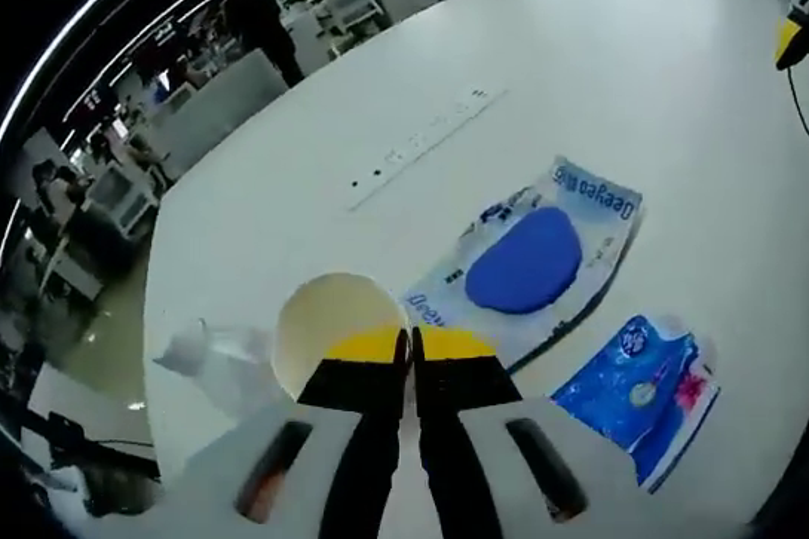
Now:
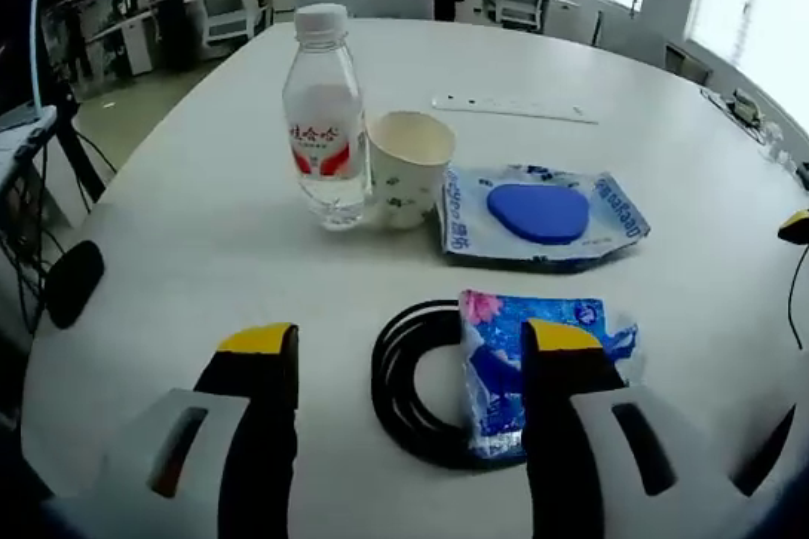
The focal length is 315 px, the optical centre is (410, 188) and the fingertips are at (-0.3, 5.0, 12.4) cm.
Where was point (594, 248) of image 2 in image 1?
[604, 263]
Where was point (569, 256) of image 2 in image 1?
[587, 298]
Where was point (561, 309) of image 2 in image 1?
[611, 358]
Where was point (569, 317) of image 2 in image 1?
[621, 359]
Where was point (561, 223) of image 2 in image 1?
[556, 261]
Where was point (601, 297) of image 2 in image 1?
[638, 311]
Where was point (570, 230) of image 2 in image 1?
[569, 263]
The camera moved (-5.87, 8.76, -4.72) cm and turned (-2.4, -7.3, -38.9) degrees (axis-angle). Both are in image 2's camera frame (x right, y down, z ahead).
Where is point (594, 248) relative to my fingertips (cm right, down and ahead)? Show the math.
Match in image 1: (604, 263)
Lens distortion: too large to triangulate
Depth ≈ 24.2 cm
Right of the camera ≈ 16.4 cm
Down from the camera ≈ 5.3 cm
Offset = (right, down, depth) - fingertips = (16.4, 5.3, 24.2) - (-0.3, 5.0, 12.4) = (16.7, 0.3, 11.8) cm
If I closed now, would that point be between the fingertips? no
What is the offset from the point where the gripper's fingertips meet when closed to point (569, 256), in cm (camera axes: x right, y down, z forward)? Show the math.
Match in image 1: (587, 298)
Lens distortion: too large to triangulate
Depth ≈ 23.3 cm
Right of the camera ≈ 13.2 cm
Down from the camera ≈ 5.6 cm
Offset = (right, down, depth) - fingertips = (13.2, 5.6, 23.3) - (-0.3, 5.0, 12.4) = (13.5, 0.6, 10.9) cm
If I closed now, would that point be between the fingertips? no
